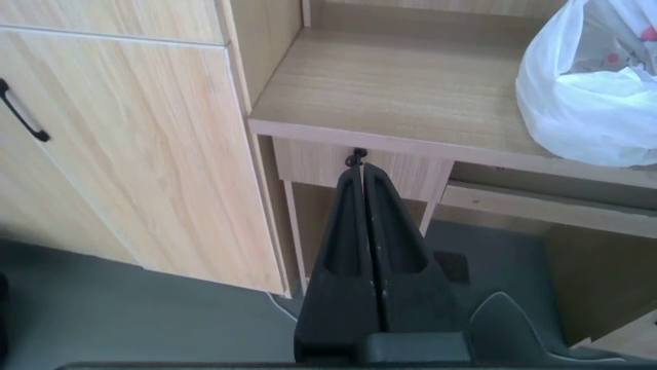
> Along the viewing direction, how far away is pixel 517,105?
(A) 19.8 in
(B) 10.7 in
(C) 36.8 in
(A)
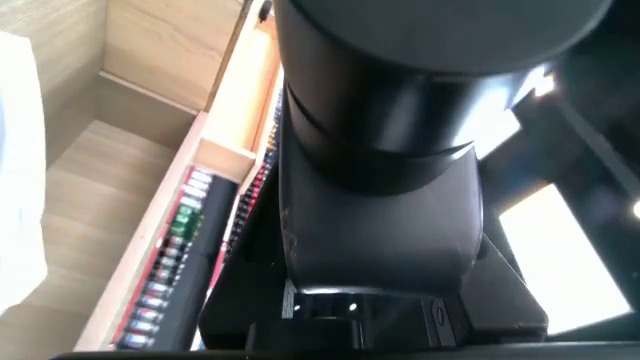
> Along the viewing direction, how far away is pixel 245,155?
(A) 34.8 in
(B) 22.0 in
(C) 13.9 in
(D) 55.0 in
(A)
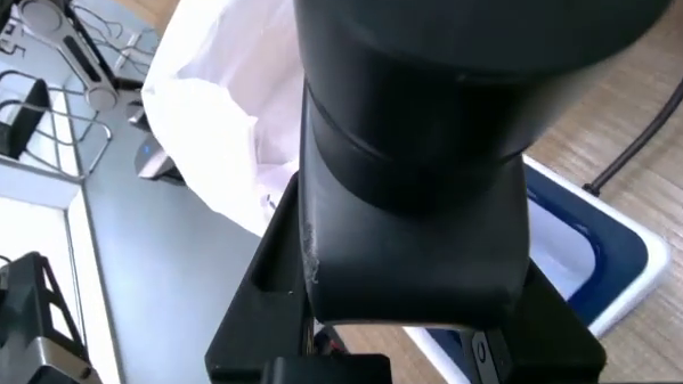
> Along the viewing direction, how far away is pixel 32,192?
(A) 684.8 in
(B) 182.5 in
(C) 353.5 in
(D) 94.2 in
(D)
